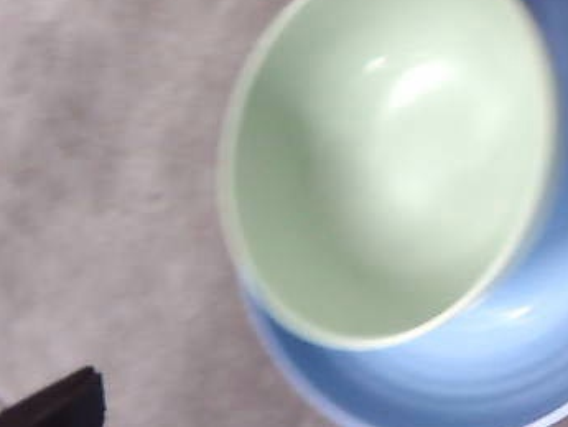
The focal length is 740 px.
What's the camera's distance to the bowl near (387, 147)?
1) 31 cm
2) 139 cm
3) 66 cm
1

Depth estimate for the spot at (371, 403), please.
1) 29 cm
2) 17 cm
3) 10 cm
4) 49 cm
1

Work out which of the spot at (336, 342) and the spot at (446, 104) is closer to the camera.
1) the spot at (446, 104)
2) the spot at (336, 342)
2

